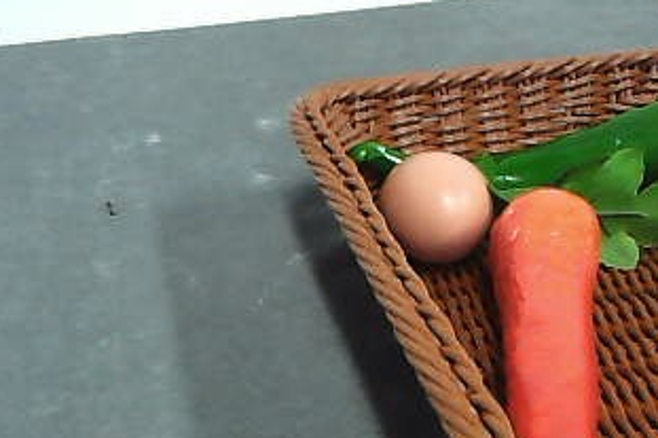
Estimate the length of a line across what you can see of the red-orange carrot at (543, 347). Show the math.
True size ≈ 2.8 cm
Edge pixels: (505, 347), (596, 348)
Size in pixels = √((596 - 505)² + (348 - 347)²) = 91 px
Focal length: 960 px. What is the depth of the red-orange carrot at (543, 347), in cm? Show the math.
Depth = focal length × true size / size in pixels = 960 × 2.8 / 91 = 29.5 cm
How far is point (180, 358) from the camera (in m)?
0.365
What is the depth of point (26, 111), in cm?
58.9
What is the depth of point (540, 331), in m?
0.297
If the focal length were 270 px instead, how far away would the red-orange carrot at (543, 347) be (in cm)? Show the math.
Depth = focal length × true size / size in pixels = 270 × 2.8 / 91 = 8.3 cm
